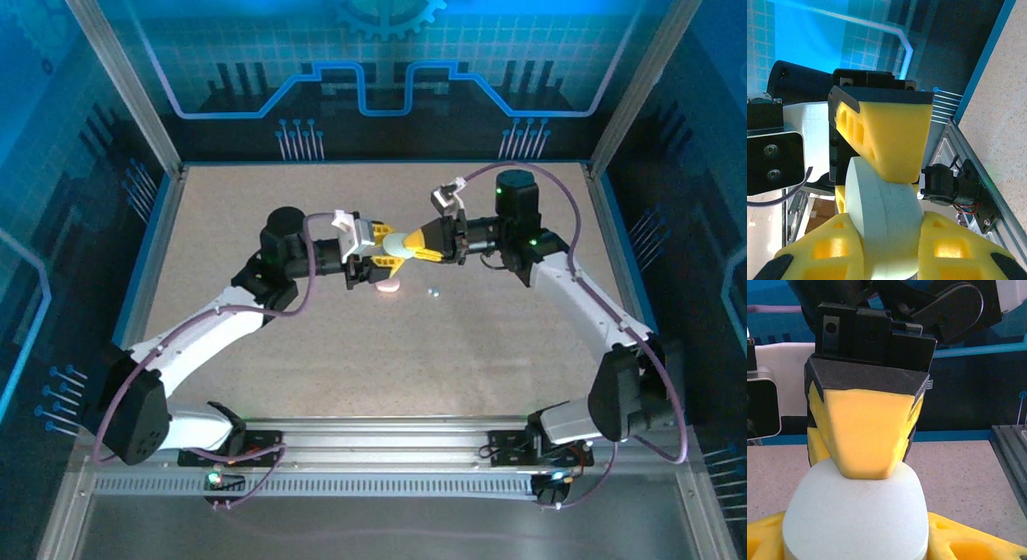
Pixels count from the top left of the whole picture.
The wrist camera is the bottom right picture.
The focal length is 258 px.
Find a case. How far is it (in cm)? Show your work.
Location: (856, 519)
Edge pixels: (783, 525), (928, 525)
Apparent size = 928 - 783 = 145 px
True size ≈ 3.6 cm
Distance = focal length × true size / apparent size = 258 × 3.6 / 145 = 6.4 cm
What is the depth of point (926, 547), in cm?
6.2
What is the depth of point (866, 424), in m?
0.088
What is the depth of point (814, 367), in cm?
10.9
